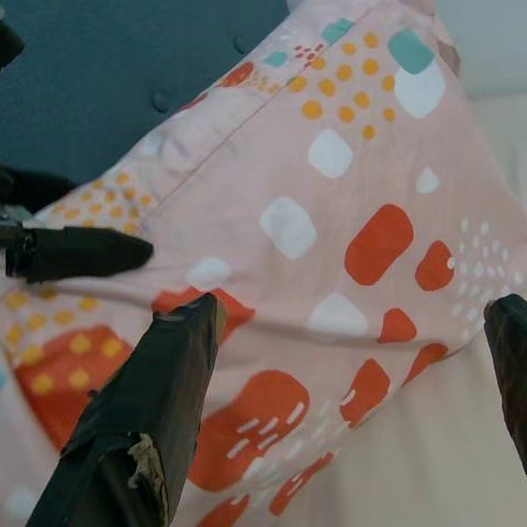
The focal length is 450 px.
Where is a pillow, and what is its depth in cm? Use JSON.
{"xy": [324, 191], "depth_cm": 33.2}
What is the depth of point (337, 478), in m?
0.402
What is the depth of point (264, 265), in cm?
30.5
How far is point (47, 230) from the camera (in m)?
0.233
